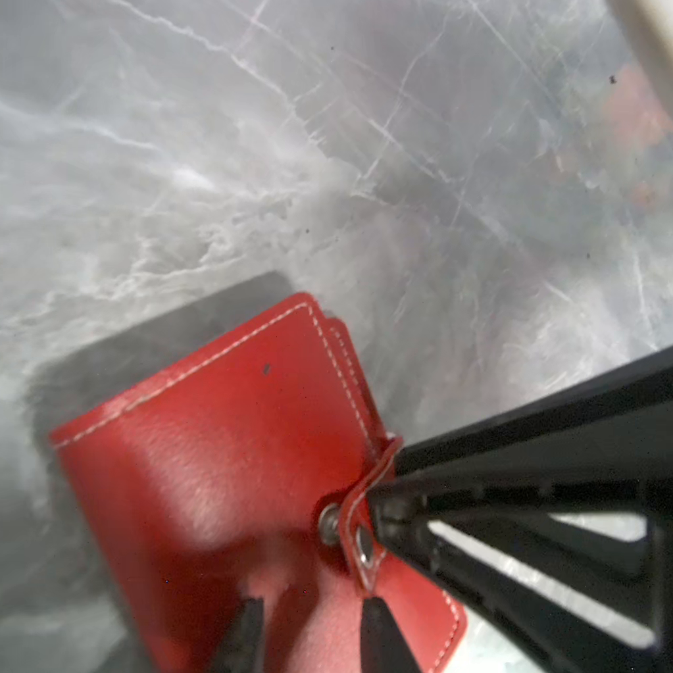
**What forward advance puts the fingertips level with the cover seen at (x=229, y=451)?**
2.4 centimetres.

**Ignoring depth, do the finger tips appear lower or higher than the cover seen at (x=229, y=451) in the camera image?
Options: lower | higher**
lower

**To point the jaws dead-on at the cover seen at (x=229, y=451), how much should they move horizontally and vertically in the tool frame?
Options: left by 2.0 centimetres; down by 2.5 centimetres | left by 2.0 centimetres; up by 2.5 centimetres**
left by 2.0 centimetres; up by 2.5 centimetres

